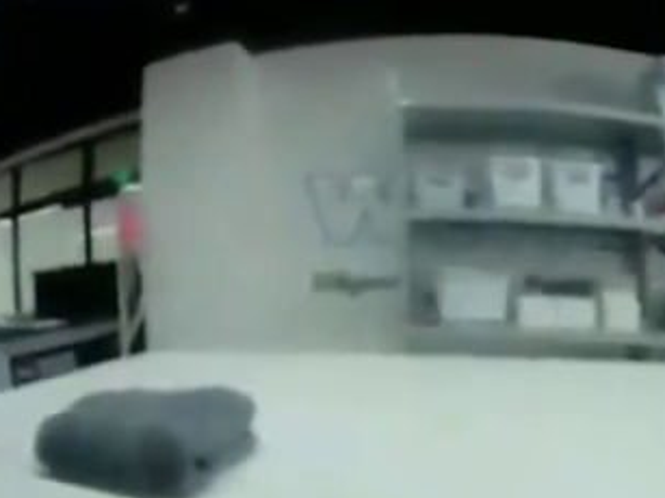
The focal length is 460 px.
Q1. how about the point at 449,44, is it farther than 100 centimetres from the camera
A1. yep

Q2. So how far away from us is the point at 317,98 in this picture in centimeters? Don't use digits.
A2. two hundred ninety-six centimetres

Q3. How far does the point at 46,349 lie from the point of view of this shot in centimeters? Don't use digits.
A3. two hundred eight centimetres

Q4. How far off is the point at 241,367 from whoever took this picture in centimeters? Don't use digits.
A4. ninety-six centimetres

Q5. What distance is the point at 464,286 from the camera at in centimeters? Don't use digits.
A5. two hundred thirty-one centimetres

